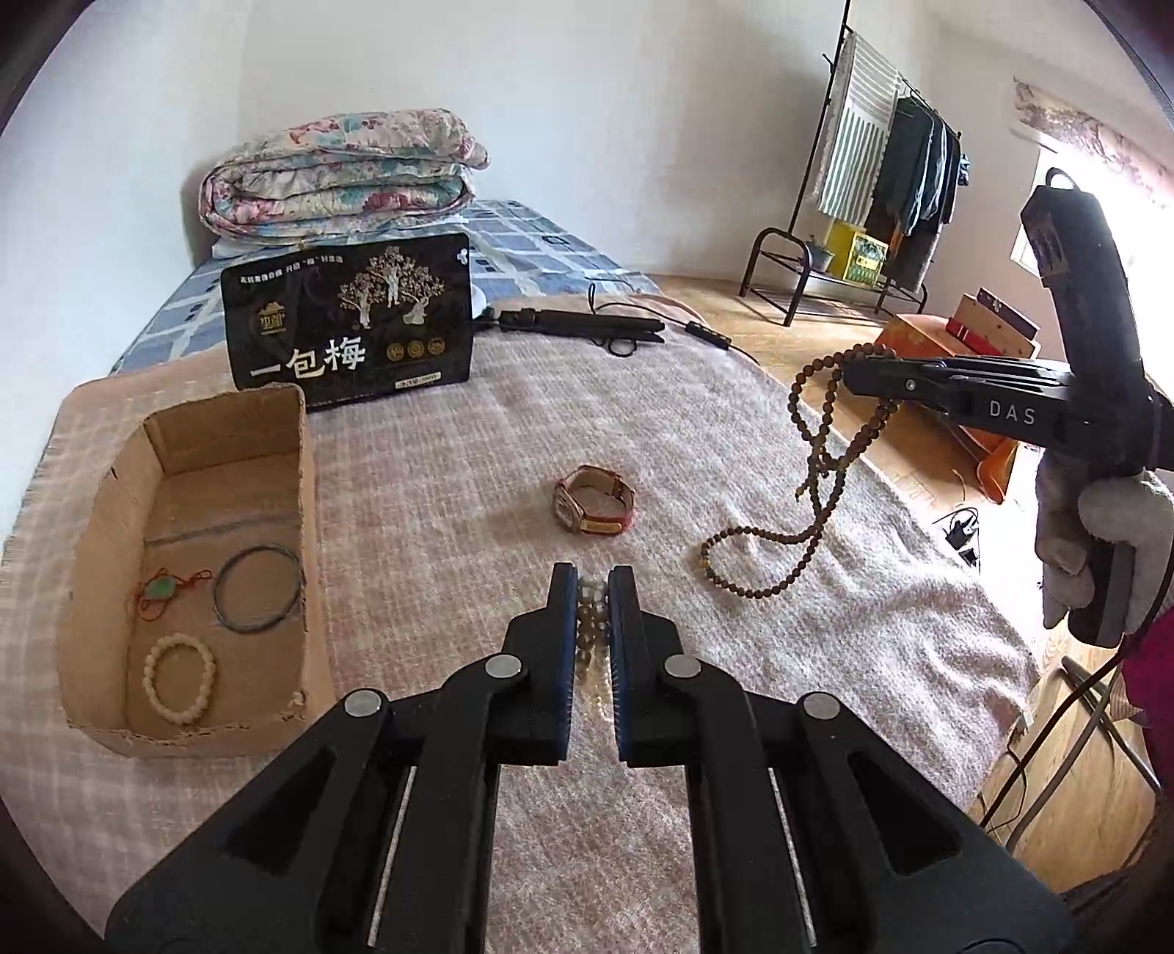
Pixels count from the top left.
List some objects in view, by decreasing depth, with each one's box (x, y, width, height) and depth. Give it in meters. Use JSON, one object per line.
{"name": "folded floral quilt", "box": [200, 109, 289, 135], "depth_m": 0.806}
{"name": "black hair straightener", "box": [497, 308, 169, 35], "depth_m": 0.561}
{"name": "black snack bag", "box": [221, 233, 252, 176], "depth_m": 0.351}
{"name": "red wristwatch", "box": [553, 465, 82, 71], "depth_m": 0.318}

